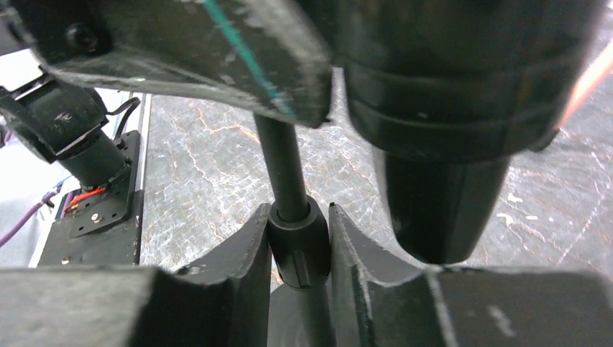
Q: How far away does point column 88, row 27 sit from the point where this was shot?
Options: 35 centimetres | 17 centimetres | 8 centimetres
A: 8 centimetres
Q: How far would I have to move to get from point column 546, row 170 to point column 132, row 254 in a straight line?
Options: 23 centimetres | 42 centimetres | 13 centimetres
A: 42 centimetres
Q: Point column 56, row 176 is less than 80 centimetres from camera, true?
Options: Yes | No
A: Yes
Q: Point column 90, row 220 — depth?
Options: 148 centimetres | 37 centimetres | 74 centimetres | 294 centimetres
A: 37 centimetres
